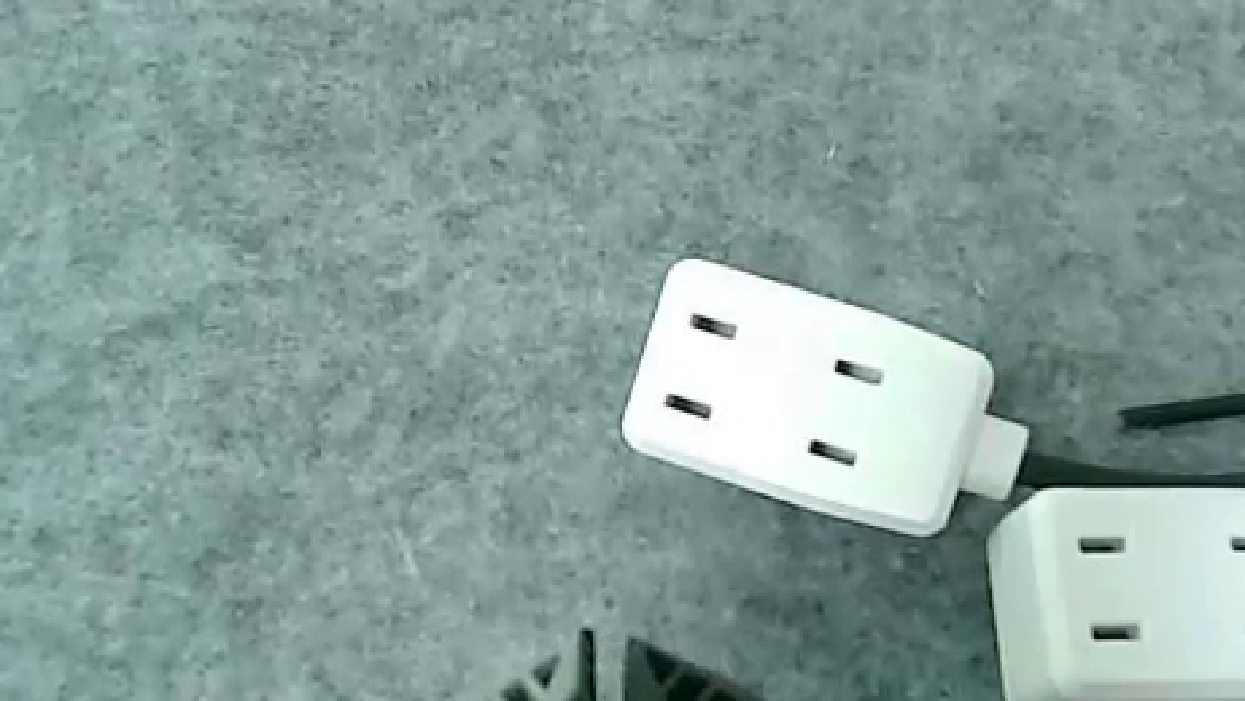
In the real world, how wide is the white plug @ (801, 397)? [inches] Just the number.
1.1
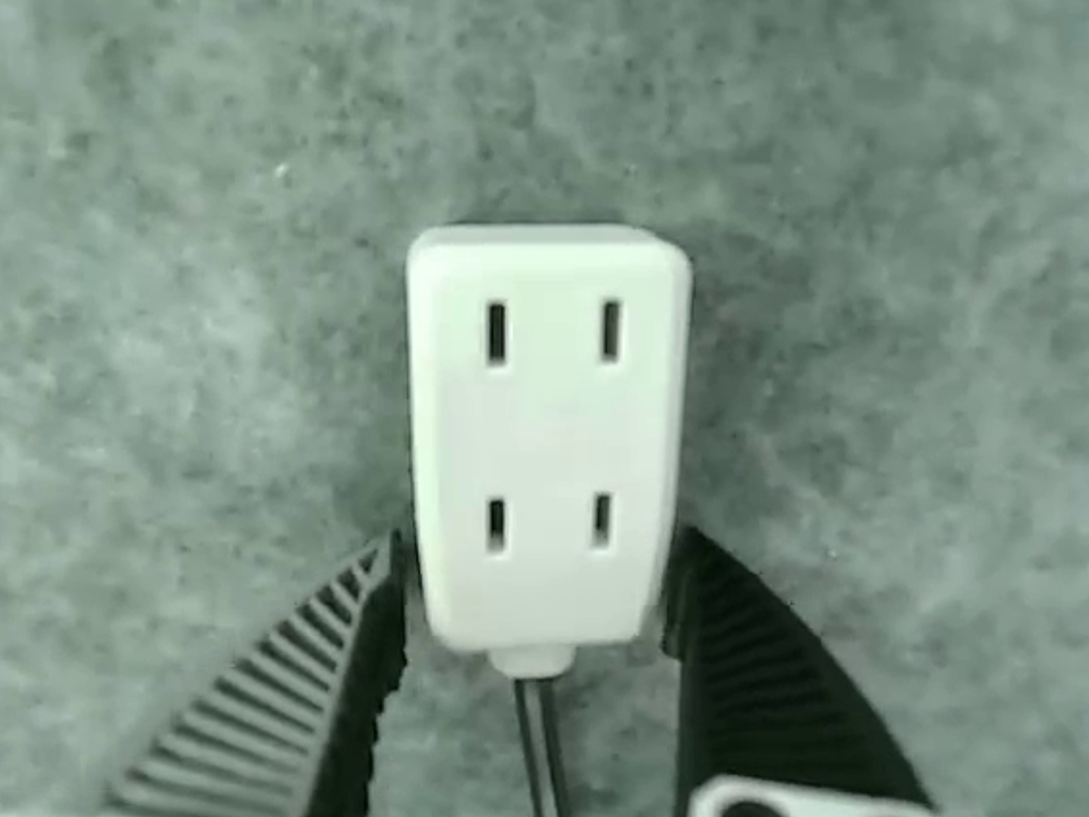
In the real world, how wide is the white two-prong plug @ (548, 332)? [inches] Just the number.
1.2
